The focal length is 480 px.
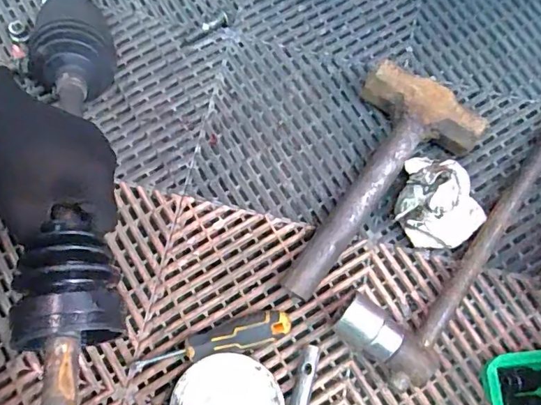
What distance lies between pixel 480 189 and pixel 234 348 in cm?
30.4

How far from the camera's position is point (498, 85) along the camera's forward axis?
560 mm

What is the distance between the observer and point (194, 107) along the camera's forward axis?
1.747 feet

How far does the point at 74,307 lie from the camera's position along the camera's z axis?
29.0cm

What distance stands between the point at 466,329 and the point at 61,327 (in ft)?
1.228

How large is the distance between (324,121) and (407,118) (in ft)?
0.286

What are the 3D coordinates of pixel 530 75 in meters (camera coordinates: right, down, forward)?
(0.294, -0.143, 0.567)

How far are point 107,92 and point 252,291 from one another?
0.885ft

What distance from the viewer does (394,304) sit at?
18.89 inches

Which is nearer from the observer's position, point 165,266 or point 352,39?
point 165,266

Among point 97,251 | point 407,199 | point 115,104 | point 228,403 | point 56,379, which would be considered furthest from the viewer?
point 115,104

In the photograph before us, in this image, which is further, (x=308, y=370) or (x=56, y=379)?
(x=308, y=370)

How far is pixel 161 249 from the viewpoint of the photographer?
486 mm

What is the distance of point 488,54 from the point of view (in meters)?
0.576

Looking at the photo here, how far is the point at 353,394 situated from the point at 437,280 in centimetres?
14.2

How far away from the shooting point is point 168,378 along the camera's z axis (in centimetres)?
45.0

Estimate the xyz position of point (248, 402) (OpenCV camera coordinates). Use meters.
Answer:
(-0.020, 0.183, 0.431)

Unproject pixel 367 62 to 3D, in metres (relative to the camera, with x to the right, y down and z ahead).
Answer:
(0.109, -0.157, 0.561)

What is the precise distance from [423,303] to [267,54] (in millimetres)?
320

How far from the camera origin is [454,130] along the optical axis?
499mm

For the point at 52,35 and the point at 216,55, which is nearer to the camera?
the point at 52,35

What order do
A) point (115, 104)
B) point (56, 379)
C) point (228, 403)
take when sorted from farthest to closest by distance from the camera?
point (115, 104) > point (228, 403) > point (56, 379)

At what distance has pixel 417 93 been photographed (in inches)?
19.66
